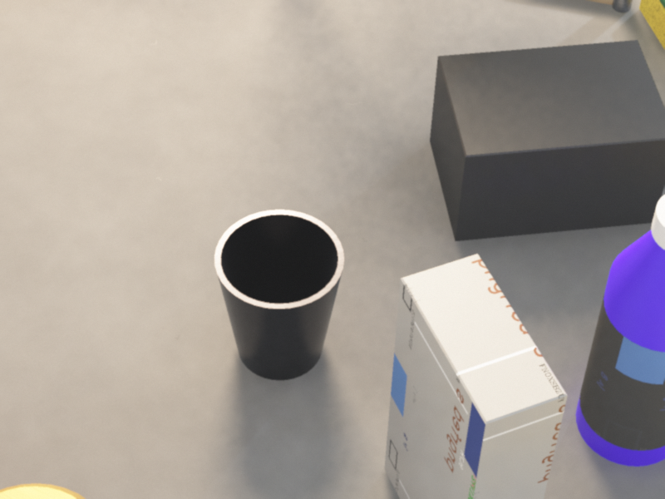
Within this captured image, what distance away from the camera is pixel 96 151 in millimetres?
956

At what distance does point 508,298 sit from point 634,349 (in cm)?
14.9

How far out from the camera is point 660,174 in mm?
893

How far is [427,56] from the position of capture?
1019mm

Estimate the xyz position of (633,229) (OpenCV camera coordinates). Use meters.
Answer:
(0.179, -0.012, 0.923)

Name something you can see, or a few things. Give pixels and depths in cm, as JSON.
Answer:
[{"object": "cup", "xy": [278, 275], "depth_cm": 85.3}]

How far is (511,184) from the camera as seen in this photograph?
882 mm

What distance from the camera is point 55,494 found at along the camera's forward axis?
669 millimetres

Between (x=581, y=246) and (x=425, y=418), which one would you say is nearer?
(x=425, y=418)

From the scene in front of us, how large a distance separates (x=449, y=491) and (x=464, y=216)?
225mm

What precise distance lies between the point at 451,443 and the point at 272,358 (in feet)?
0.532

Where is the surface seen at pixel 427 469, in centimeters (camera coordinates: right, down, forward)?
(4.5, 10.4, 73.7)

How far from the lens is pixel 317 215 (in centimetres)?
92.5

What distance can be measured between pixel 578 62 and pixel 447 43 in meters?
0.137

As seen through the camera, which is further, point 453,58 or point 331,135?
point 331,135

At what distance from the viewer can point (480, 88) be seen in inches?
35.22

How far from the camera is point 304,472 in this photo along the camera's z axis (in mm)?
808

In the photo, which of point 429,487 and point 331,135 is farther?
point 331,135
